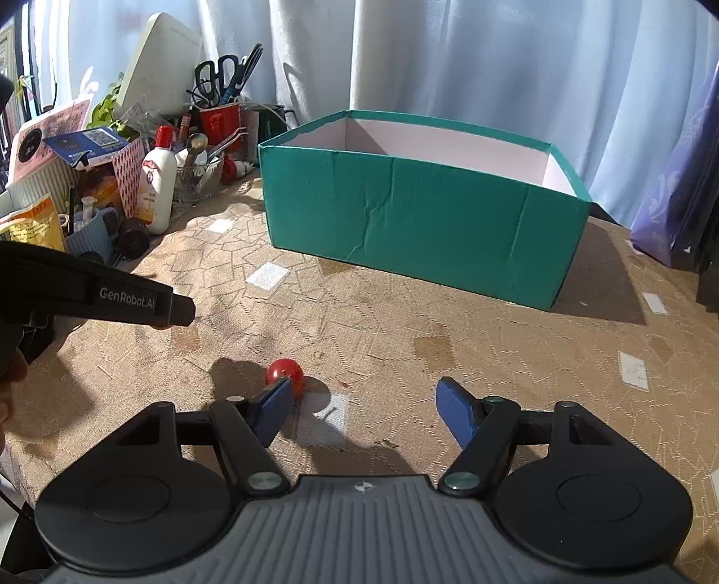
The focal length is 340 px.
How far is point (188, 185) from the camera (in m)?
0.431
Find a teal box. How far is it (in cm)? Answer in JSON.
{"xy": [470, 207], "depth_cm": 23.9}
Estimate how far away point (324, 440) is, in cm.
18.8
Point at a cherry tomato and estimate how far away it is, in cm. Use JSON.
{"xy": [281, 365], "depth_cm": 20.4}
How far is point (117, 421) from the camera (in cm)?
18.1
